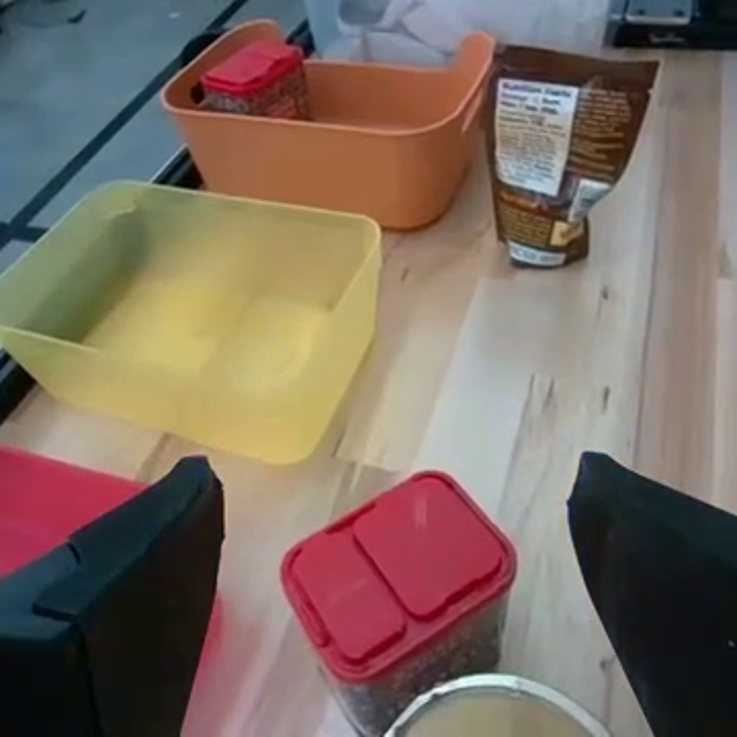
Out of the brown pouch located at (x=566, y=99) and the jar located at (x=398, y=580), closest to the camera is the jar.
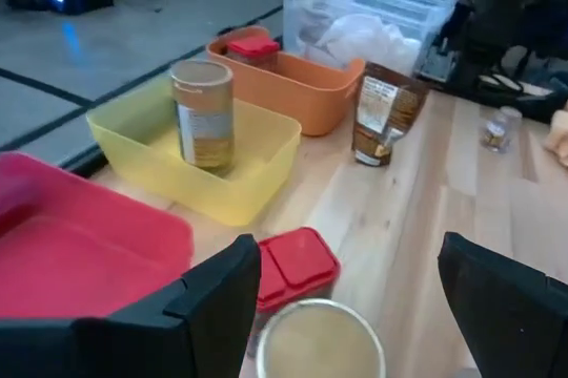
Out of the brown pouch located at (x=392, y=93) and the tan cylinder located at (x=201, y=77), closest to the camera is the tan cylinder.
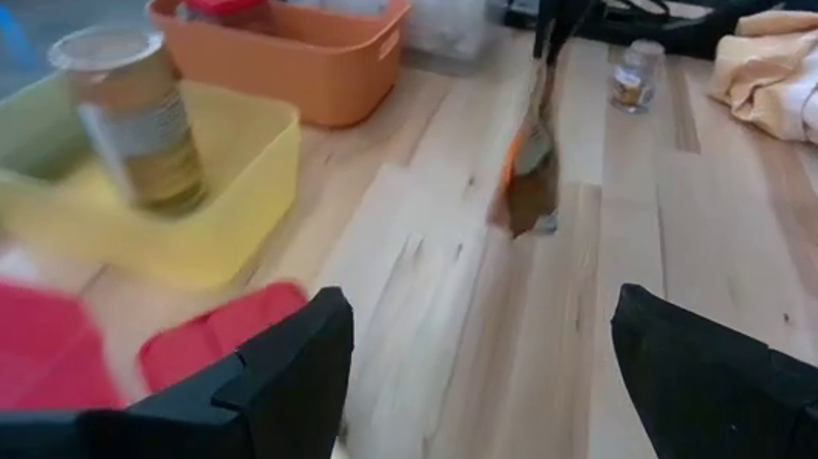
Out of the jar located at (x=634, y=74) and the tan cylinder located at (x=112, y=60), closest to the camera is the tan cylinder.
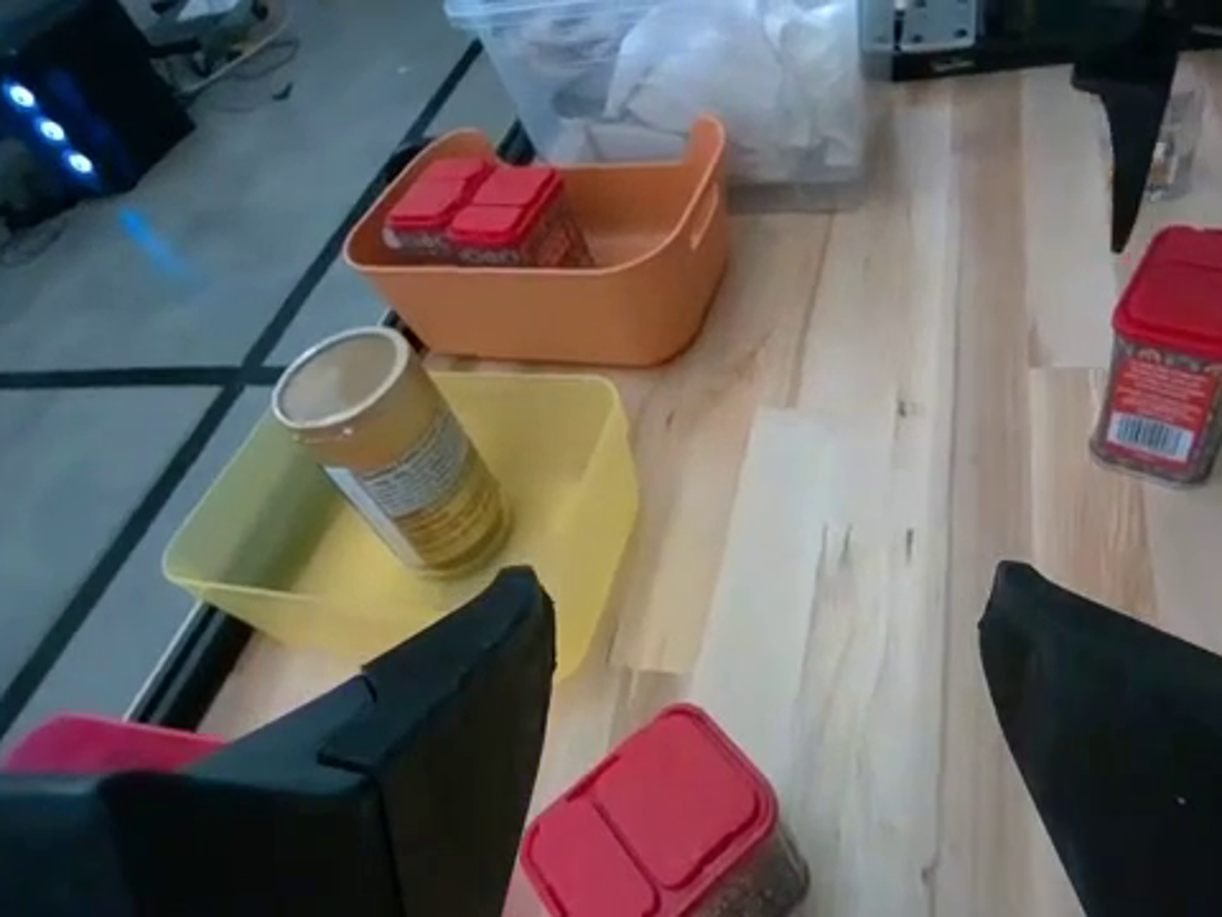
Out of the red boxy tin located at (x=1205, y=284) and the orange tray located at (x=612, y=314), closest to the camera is the red boxy tin.
